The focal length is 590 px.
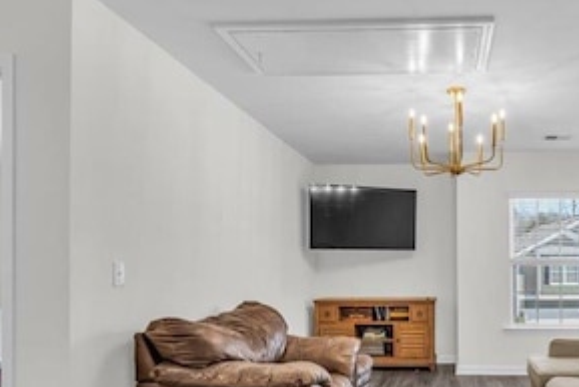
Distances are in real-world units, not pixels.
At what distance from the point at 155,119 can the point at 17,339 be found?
4.55ft

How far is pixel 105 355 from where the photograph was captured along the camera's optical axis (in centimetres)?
308

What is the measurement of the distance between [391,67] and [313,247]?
3715 millimetres

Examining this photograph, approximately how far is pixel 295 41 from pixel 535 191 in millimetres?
3902

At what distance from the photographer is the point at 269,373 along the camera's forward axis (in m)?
3.11

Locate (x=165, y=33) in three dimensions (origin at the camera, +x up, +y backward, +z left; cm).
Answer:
(83, -350, 61)

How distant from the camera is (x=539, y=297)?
6000 mm

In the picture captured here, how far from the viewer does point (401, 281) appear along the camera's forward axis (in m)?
7.05

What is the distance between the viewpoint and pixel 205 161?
4.30 meters

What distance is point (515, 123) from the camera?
4872 millimetres

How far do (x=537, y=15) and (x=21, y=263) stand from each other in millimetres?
2657

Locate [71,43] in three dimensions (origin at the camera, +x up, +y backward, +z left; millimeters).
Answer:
(643, -3014, 915)

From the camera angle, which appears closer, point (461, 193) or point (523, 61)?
point (523, 61)

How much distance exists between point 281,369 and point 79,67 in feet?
5.67

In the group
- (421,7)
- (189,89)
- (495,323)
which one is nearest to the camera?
(421,7)

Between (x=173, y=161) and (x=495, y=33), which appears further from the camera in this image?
(x=173, y=161)

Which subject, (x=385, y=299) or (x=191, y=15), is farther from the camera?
(x=385, y=299)

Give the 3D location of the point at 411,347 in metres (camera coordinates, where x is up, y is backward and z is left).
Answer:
(-1.75, -6.43, -1.38)

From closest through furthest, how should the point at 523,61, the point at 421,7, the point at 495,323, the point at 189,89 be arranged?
the point at 421,7, the point at 523,61, the point at 189,89, the point at 495,323

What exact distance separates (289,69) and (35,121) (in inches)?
54.2

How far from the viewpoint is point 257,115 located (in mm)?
5131

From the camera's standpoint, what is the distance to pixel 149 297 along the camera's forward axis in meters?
3.51

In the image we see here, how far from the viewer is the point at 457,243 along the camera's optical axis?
628 centimetres
